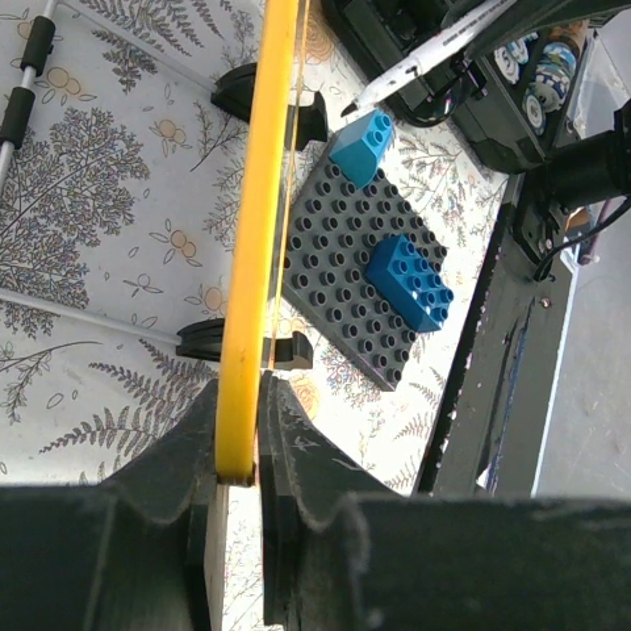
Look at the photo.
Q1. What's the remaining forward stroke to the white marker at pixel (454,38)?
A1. Approximately 14.5 centimetres.

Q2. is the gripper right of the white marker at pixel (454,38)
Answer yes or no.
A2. no

